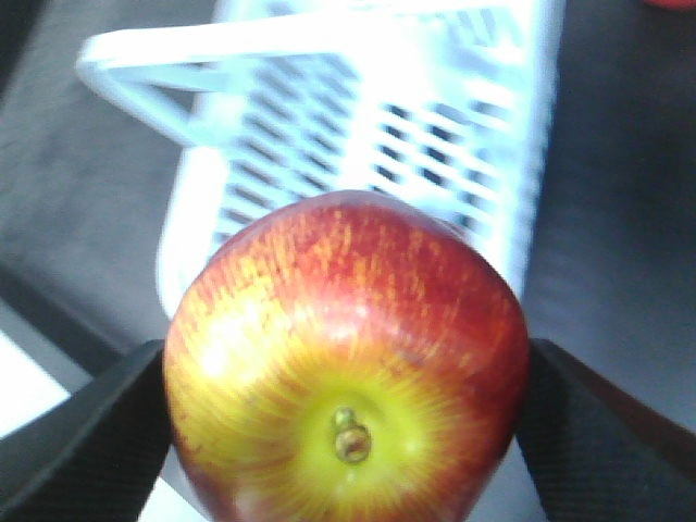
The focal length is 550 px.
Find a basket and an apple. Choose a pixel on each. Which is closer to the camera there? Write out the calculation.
Basket: pixel (417, 102), depth ≈ 40.1 cm
Apple: pixel (346, 352), depth ≈ 9.3 cm
Depths: 9.3 < 40.1
Closer to the camera: apple
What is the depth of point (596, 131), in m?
0.373
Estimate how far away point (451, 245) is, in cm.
10.8
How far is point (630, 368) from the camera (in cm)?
34.4
